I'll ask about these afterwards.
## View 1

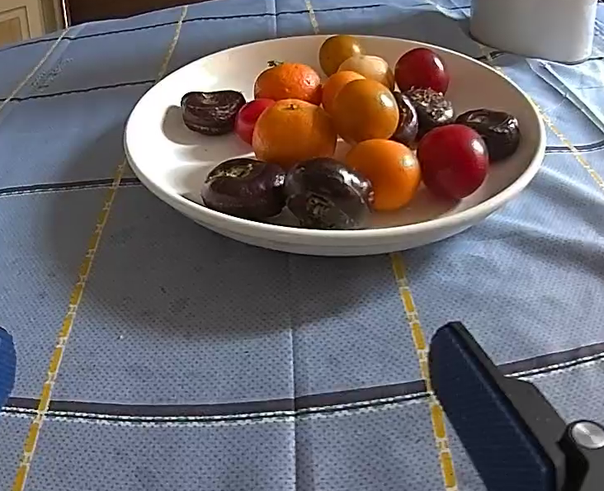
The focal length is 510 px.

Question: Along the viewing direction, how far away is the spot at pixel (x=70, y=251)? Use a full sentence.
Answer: The spot at pixel (x=70, y=251) appears at a camera distance of 25.7 centimetres.

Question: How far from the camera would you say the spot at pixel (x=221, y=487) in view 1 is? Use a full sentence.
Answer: The camera depth at the spot at pixel (x=221, y=487) in view 1 is 16.3 centimetres.

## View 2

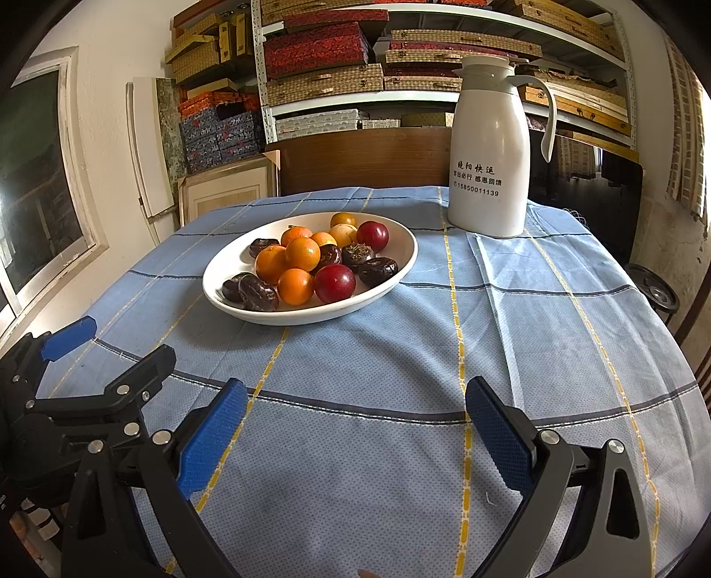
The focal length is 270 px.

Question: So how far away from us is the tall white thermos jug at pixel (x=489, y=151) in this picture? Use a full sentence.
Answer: The camera's distance to the tall white thermos jug at pixel (x=489, y=151) comes out to 31.7 centimetres.

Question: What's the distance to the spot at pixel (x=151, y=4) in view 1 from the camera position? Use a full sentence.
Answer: The depth of the spot at pixel (x=151, y=4) in view 1 is 105.3 centimetres.

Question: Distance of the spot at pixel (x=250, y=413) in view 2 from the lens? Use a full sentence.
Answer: The camera depth at the spot at pixel (x=250, y=413) in view 2 is 18.1 centimetres.

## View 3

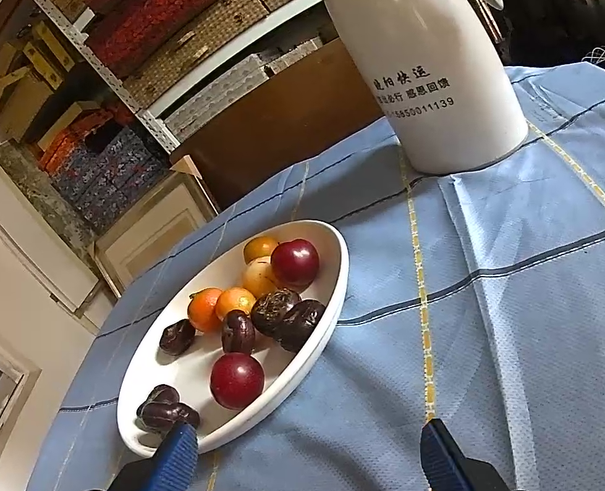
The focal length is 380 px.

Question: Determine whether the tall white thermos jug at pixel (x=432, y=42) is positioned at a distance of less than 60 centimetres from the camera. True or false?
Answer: True

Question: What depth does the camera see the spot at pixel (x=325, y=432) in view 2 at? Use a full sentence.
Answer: The spot at pixel (x=325, y=432) in view 2 has a depth from the camera of 16.8 centimetres.

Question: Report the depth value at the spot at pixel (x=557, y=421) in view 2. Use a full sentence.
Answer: The image puts the spot at pixel (x=557, y=421) in view 2 at a depth of 14.3 centimetres.

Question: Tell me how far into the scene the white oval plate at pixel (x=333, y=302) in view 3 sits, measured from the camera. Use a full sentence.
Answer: Looking through the camera, the white oval plate at pixel (x=333, y=302) in view 3 is about 23.5 centimetres away.

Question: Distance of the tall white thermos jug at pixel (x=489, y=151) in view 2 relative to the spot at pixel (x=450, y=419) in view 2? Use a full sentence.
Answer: As the crow flies, the spot at pixel (x=450, y=419) in view 2 to the tall white thermos jug at pixel (x=489, y=151) in view 2 is 35.6 centimetres.

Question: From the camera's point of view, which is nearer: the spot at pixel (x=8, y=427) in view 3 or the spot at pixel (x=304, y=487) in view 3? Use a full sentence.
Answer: In the comparison between the spot at pixel (x=8, y=427) in view 3 and the spot at pixel (x=304, y=487) in view 3, the closer to the camera is the spot at pixel (x=304, y=487) in view 3.

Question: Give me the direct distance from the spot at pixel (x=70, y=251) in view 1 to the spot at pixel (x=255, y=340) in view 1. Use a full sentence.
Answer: The spot at pixel (x=70, y=251) in view 1 and the spot at pixel (x=255, y=340) in view 1 are 12.0 centimetres apart.

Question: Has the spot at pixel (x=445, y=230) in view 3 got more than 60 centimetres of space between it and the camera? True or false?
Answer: False

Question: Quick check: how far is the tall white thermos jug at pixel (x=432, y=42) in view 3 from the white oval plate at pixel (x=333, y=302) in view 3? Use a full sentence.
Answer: Between the tall white thermos jug at pixel (x=432, y=42) in view 3 and the white oval plate at pixel (x=333, y=302) in view 3, the distance is 23.8 centimetres.

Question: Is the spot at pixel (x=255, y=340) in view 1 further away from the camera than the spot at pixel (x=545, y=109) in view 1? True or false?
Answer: False

